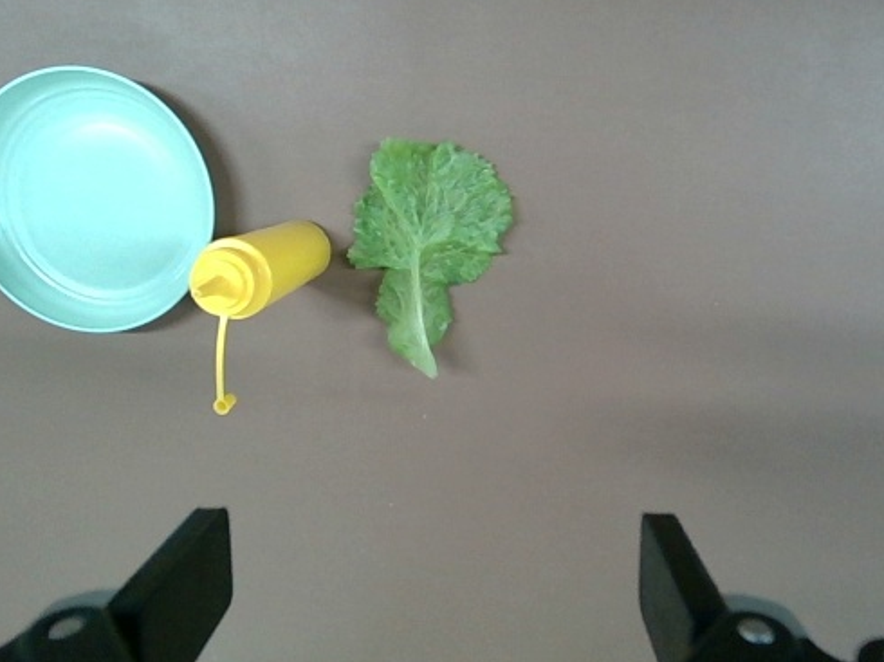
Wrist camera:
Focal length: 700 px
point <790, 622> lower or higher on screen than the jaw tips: Lower.
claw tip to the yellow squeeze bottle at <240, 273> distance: 267 mm.
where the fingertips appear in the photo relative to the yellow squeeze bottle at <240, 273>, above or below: Below.
